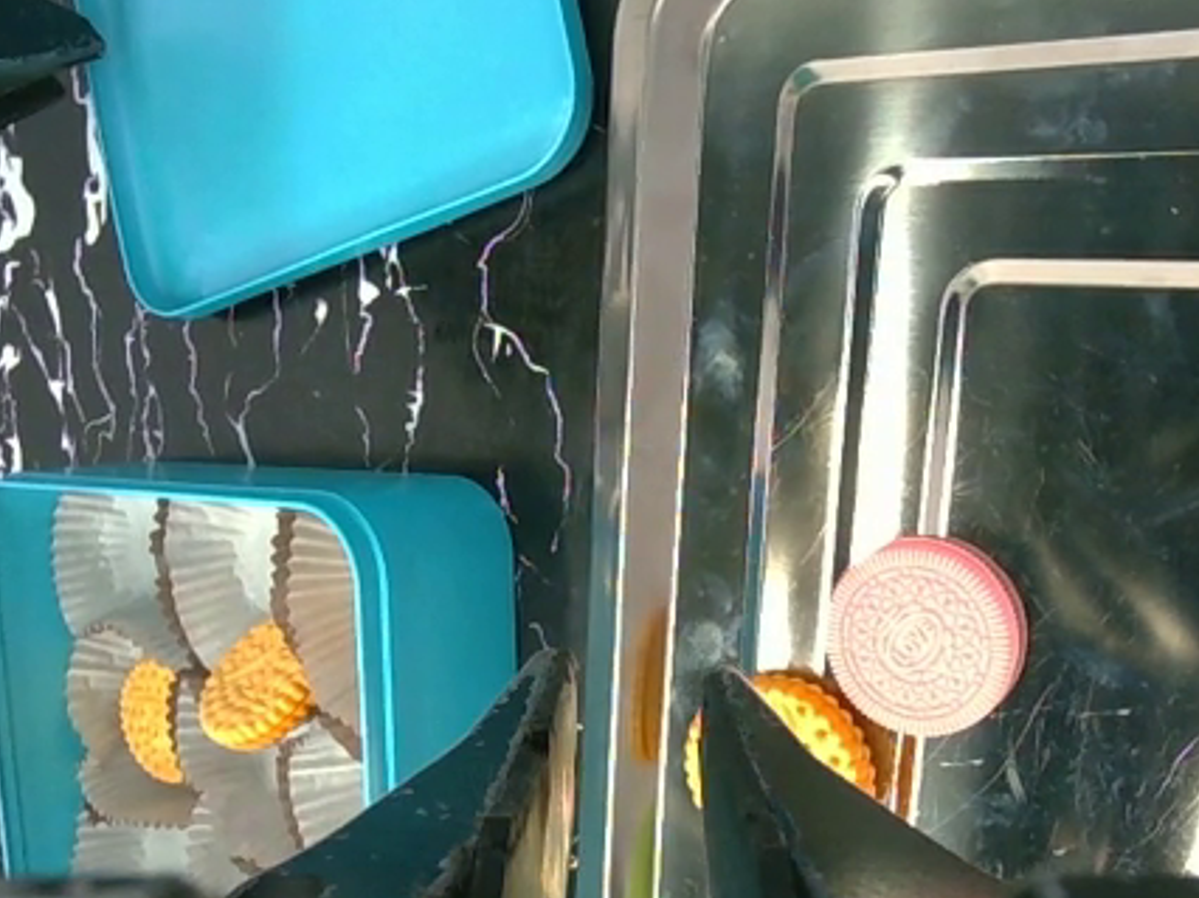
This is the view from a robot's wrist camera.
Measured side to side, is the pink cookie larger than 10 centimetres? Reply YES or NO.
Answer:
NO
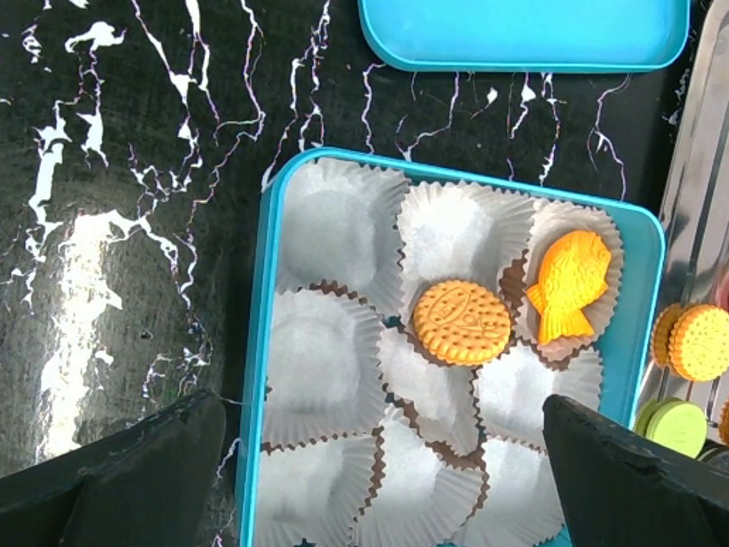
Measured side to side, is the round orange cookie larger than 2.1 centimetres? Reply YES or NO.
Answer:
YES
